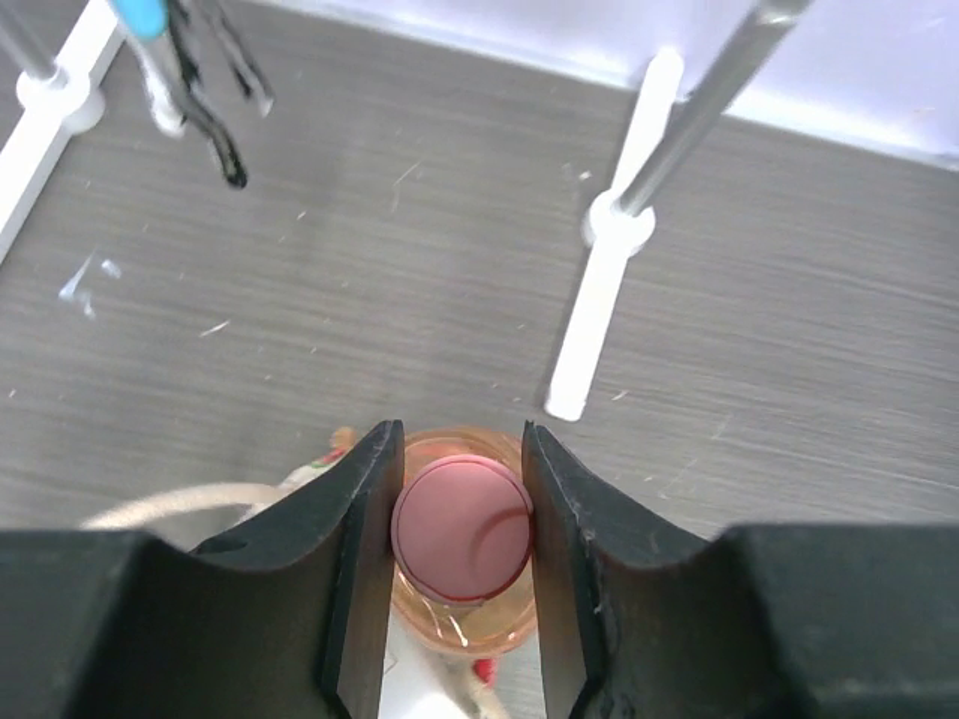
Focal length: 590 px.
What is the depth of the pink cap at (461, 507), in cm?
12.1
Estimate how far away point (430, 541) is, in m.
0.123
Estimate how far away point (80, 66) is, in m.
0.505
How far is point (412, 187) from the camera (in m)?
0.530
